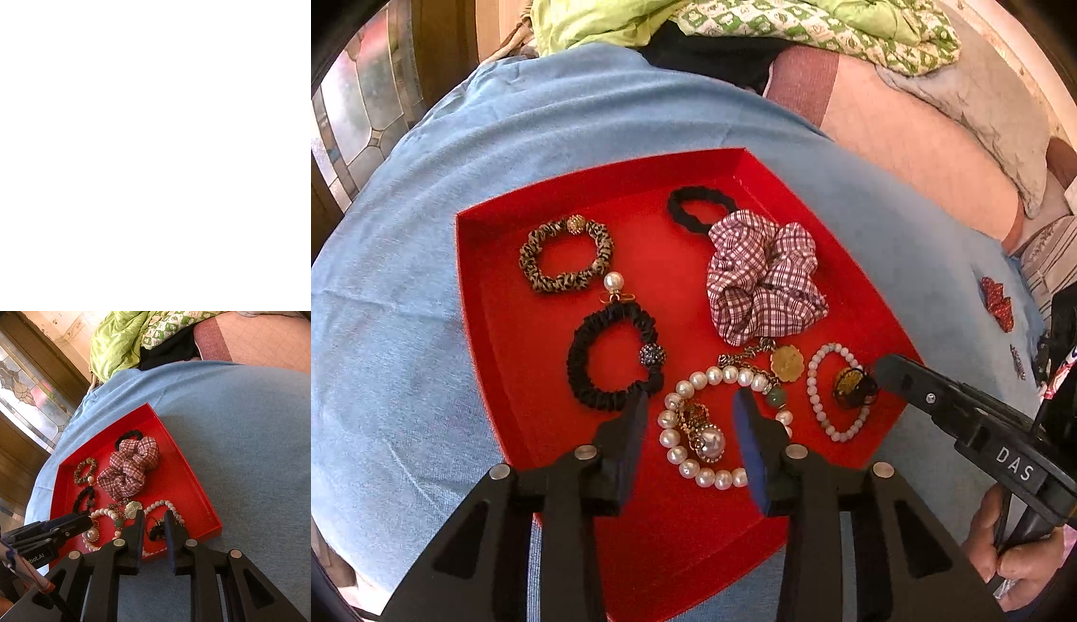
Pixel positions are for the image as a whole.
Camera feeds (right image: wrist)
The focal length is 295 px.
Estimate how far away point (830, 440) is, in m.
0.154
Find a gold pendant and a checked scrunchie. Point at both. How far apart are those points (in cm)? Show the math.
Gold pendant: pixel (786, 363), depth: about 17.0 cm
Checked scrunchie: pixel (764, 278), depth: about 16.9 cm
Offset in the image plane: about 5.3 cm
Depth offset = 17.0 - 16.9 = 0.1 cm
Distance = sqrt(offset in the image plane^2 + depth offset^2) = sqrt(5.3^2 + 0.1^2) = 5.3 cm
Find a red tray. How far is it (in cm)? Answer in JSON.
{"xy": [538, 427], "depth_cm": 12.4}
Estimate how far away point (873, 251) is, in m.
0.257
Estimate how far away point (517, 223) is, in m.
0.167
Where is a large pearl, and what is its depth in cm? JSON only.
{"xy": [705, 438], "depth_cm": 13.2}
